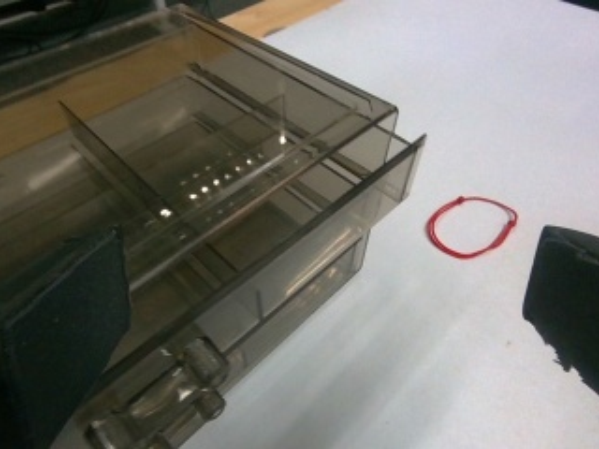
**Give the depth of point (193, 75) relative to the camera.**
around 8.0 in

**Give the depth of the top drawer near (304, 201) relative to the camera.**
around 5.7 in

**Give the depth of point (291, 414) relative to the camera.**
around 6.9 in

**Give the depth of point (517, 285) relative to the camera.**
around 8.7 in

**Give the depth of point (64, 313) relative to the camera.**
around 2.5 in

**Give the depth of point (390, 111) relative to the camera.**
around 5.7 in

